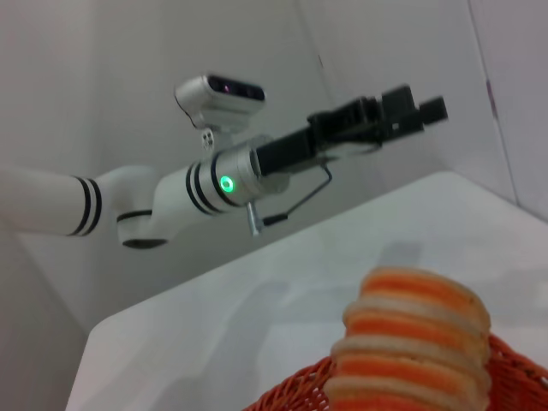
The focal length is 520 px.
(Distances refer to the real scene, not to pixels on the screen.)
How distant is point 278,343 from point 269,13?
68.5 centimetres

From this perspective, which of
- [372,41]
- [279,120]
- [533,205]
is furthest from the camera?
[279,120]

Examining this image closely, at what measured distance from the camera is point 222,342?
0.615m

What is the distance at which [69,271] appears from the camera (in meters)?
1.142

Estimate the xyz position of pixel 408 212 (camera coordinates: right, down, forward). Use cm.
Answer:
(17.9, 0.8, 72.0)

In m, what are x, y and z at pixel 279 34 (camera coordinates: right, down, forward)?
(-0.001, -0.341, 1.030)

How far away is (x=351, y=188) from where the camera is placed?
3.841ft

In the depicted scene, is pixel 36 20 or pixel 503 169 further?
pixel 36 20

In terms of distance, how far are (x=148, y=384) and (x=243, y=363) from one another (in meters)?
0.121

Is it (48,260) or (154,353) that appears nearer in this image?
(154,353)

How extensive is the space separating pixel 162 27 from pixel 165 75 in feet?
0.290

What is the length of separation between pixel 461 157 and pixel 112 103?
66.9 cm

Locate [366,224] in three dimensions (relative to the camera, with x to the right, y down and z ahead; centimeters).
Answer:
(12.4, 2.6, 73.6)

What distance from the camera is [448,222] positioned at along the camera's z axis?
2.165 feet

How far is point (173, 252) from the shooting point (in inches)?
45.93

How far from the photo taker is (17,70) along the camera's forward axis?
0.967 metres

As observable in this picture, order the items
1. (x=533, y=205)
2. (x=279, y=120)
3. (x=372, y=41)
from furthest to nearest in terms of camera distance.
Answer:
(x=279, y=120) > (x=372, y=41) > (x=533, y=205)

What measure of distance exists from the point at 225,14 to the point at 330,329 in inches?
26.90

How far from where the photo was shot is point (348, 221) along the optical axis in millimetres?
769

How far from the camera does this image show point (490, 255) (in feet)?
1.852

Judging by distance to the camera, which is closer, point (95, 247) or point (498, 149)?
point (498, 149)

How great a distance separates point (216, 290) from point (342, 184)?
20.27 inches

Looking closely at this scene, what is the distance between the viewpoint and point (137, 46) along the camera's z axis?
0.993 metres
